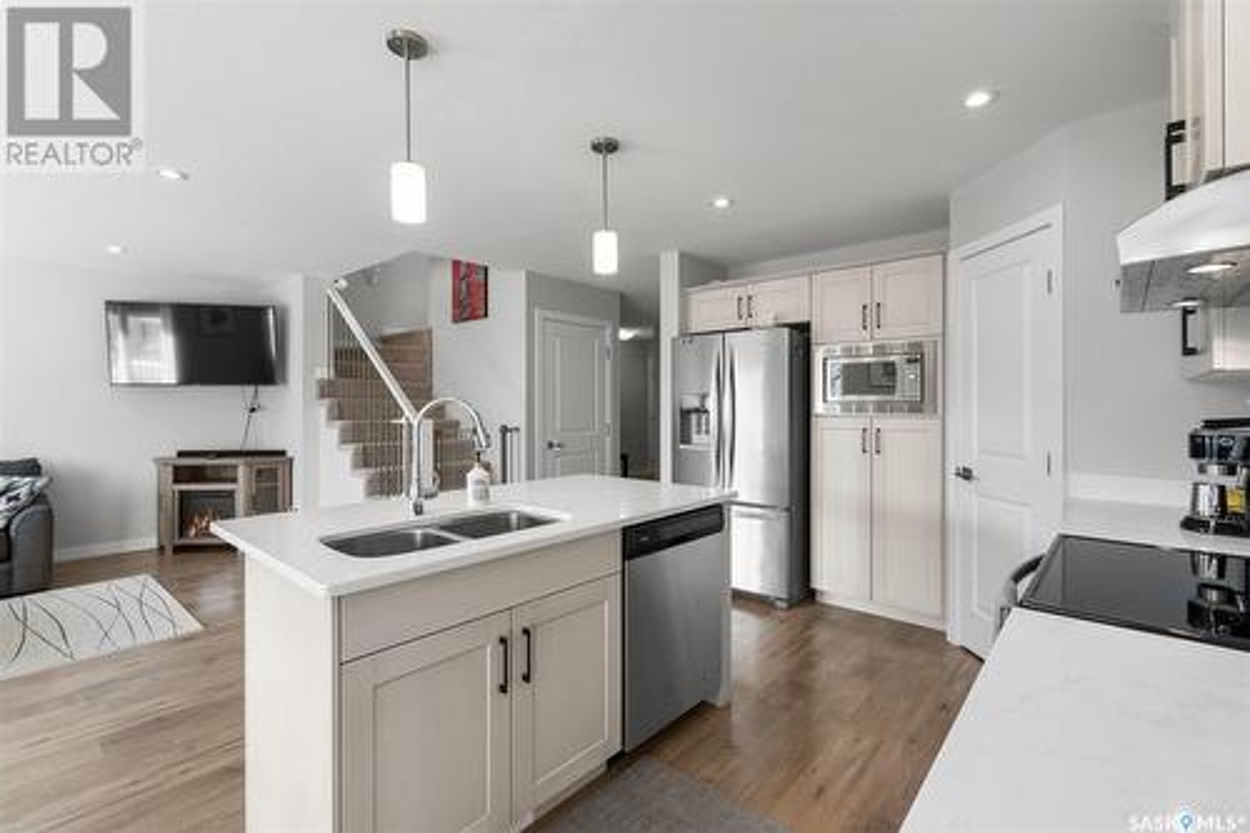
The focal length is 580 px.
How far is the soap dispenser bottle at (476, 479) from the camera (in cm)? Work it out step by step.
Opposite edges: (478, 453), (478, 505)
Actual size ≈ 19.6 cm
Size in pixels = 505 − 453 = 52 px
Depth = focal length × actual size / size in pixels = 580 × 19.6 / 52 = 218.6 cm
